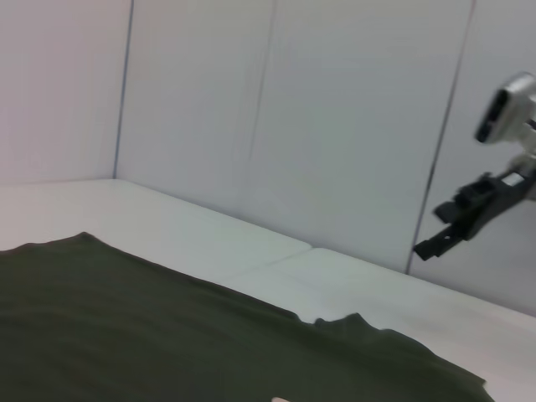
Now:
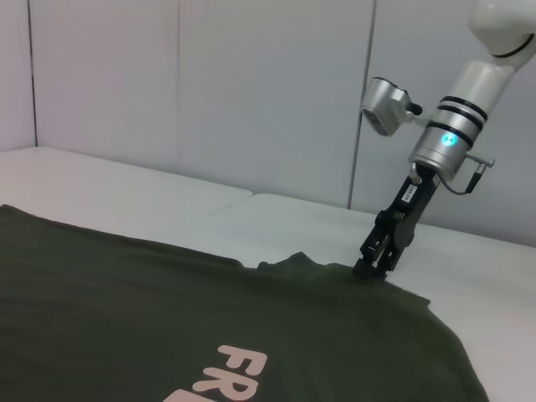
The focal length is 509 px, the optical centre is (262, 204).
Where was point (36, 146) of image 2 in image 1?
[114, 178]
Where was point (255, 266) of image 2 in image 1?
[312, 322]
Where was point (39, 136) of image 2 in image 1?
[118, 169]
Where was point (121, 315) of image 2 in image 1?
[185, 354]
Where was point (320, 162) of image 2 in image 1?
[381, 225]
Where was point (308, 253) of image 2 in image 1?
[364, 315]
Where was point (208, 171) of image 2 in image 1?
[270, 219]
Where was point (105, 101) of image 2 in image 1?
[182, 144]
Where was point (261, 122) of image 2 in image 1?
[327, 179]
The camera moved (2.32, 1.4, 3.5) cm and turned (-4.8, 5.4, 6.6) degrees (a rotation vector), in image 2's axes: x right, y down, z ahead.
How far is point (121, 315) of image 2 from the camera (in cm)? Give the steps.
Same point in image 1: (185, 354)
Lens distortion: small
With the camera's turn undone = (185, 354) rotated by (4.8, -5.4, -6.6) degrees = (153, 321)
Shift in x = 153 - 121 = 32 px
Pixels from centre = 153 - 262 = -109 px
Depth = (focal length × move right - pixels from centre × move ahead) / shift = (509 × 2.32 - (-109) × 3.5) / 32 = (1180.88 - (-381.5)) / 32 = 1562.38 / 32 = 48.8 cm
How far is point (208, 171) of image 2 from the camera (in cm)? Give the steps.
Same point in image 1: (270, 219)
Lens distortion: small
With the camera's turn undone = (270, 219) rotated by (4.8, -5.4, -6.6) degrees = (221, 178)
Shift in x = 221 - 208 = 13 px
Pixels from centre = 221 - 262 = -41 px
Depth = (focal length × move right - pixels from centre × move ahead) / shift = (509 × 2.32 - (-41) × 3.5) / 13 = (1180.88 - (-143.5)) / 13 = 1324.38 / 13 = 101.9 cm
